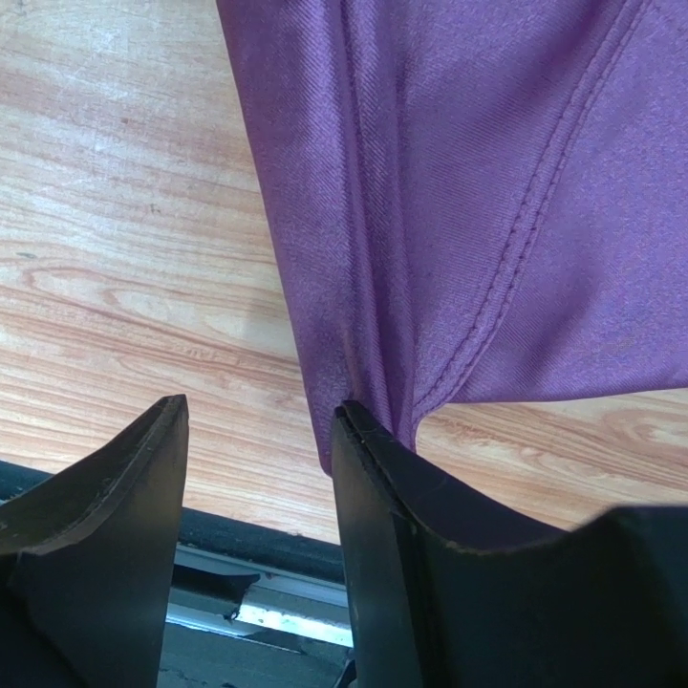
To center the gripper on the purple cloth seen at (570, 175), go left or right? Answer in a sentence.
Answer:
Relative to the gripper, the purple cloth seen at (570, 175) is on the right.
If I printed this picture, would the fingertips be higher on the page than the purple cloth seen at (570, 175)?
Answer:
No.
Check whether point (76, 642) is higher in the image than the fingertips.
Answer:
No.
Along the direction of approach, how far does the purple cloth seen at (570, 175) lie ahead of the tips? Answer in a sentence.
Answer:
The forward distance from the fingertips along the approach axis to the purple cloth seen at (570, 175) is 46 mm.
